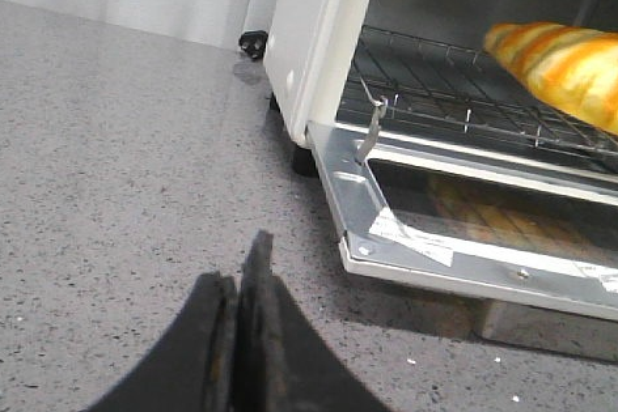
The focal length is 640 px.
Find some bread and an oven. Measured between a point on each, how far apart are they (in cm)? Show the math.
Bread: at (592, 73), depth: about 40.5 cm
Oven: at (389, 0), depth: about 60.1 cm
Offset in the image plane: about 12.9 cm
Depth offset = 60.1 - 40.5 = 19.6 cm
Distance = sqrt(offset in the image plane^2 + depth offset^2) = sqrt(12.9^2 + 19.6^2) = 23.5 cm
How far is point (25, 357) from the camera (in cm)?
22.3
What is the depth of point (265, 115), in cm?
55.2
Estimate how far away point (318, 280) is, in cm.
31.3
